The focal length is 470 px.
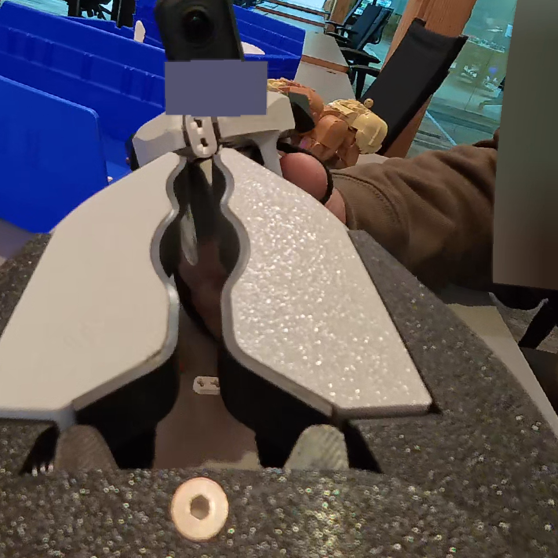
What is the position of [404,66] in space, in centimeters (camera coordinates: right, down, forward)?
(29.3, -52.2, 110.1)

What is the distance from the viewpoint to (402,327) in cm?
8.2

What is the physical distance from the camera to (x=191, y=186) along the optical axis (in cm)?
15.2

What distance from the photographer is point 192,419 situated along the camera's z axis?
0.229 metres

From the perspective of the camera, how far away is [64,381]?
6.7 centimetres

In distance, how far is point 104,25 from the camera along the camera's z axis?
0.698 metres

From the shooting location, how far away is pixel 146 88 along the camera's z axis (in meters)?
0.410

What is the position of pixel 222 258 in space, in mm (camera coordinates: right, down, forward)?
(-14, -6, 109)

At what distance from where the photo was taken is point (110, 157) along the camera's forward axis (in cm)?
40.4

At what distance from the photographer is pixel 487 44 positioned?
426.0 centimetres

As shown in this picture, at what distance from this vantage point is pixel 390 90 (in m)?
1.116

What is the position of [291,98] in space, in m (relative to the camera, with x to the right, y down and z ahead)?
(0.004, -0.076, 0.185)
